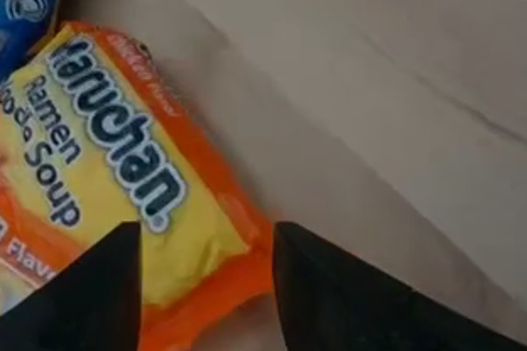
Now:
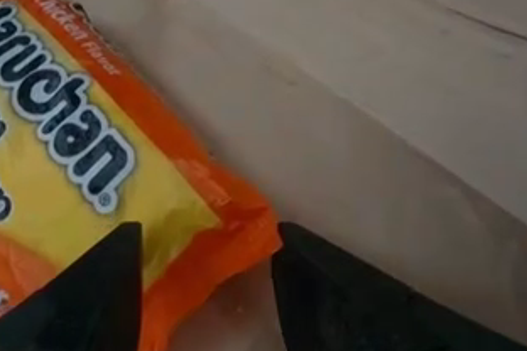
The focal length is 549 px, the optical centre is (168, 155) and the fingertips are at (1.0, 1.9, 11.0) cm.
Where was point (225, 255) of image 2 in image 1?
[251, 277]
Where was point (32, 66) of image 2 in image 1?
[105, 100]
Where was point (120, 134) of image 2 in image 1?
[175, 169]
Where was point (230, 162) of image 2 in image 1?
[260, 199]
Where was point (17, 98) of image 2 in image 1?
[91, 126]
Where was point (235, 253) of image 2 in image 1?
[259, 277]
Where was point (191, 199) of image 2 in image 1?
[227, 229]
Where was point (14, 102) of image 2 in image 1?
[88, 129]
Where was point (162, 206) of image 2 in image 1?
[205, 232]
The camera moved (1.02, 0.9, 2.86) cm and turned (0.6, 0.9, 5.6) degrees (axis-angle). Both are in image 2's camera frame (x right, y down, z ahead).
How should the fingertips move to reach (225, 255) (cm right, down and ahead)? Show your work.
In image 1: (251, 277)
Lens distortion: small
Corrected for the turn = (251, 277) rotated by (-0.6, -0.9, -5.6) degrees = (254, 274)
Disparity in x = 254 − 225 = 29 px
Pixels from centre = 254 − 168 = 86 px
Depth = (focal length × move right − pixels from centre × move ahead) / disparity = (549 × 1.02 − 86 × 2.86) / 29 = (559.98 − 245.96) / 29 = 314.02 / 29 = 10.8 cm
Right of the camera = (x − centre x) × depth / focal length = (225 − 168) × 10.8 / 549 = 1.1 cm
Down from the camera = (y − centre y) × depth / focal length = (255 − 155) × 10.8 / 549 = 2.0 cm
From the fingertips = (right, down, depth) − fingertips = (1.1, 2.0, 10.8) − (1.0, 1.9, 11.0) = (0.1, 0.1, -0.2) cm
Between the fingers? yes
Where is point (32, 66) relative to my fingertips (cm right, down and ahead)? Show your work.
In image 1: (105, 100)
Lens distortion: small
Corrected for the turn = (105, 100) rotated by (-0.6, -0.9, -5.6) degrees = (92, 113)
Disparity in x = 92 − 32 = 60 px
Pixels from centre = 92 − 168 = -76 px
Depth = (focal length × move right − pixels from centre × move ahead) / disparity = (549 × 1.02 − (-76) × 2.86) / 60 = (559.98 − (-217.36)) / 60 = 777.34 / 60 = 13.0 cm
Right of the camera = (x − centre x) × depth / focal length = (32 − 168) × 13.0 / 549 = -3.2 cm
Down from the camera = (y − centre y) × depth / focal length = (66 − 155) × 13.0 / 549 = -2.1 cm
From the fingertips = (right, down, depth) − fingertips = (-3.2, -2.1, 13.0) − (1.0, 1.9, 11.0) = (-4.2, -4.0, 2.0) cm
Between the fingers? no
